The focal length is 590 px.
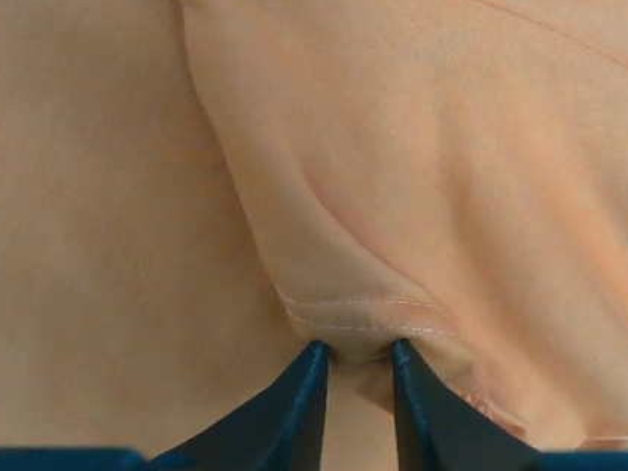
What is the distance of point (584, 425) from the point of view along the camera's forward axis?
6.77 inches

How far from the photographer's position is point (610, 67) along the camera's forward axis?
139mm

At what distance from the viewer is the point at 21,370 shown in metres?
0.136

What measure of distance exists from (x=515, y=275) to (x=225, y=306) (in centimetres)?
7.4

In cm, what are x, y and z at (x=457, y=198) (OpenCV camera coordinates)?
(3.5, -0.9, 14.2)

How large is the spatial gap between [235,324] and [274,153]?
0.143ft

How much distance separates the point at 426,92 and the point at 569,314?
0.236 feet

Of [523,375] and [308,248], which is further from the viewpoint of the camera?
[523,375]

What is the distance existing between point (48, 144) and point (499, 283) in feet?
0.360

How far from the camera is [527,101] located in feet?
0.455

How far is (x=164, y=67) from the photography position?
4.83 inches

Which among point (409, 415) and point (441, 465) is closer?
point (441, 465)

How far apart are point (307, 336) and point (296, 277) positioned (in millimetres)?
16

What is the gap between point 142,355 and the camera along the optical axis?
141 millimetres

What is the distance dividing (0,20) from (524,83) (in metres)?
0.110

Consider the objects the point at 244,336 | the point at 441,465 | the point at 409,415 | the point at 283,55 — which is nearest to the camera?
the point at 441,465

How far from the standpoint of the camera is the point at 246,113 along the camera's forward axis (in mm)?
124

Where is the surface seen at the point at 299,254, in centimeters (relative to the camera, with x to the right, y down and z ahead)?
(-0.3, 0.5, 13.4)

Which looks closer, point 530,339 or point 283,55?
point 283,55

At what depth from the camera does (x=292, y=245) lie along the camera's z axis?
13.3 centimetres

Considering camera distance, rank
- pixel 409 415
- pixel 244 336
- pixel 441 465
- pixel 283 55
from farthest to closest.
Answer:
pixel 244 336 → pixel 283 55 → pixel 409 415 → pixel 441 465

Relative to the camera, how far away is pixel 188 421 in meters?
0.149

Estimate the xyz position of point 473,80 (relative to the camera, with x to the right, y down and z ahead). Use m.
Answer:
(0.037, -0.035, 0.134)
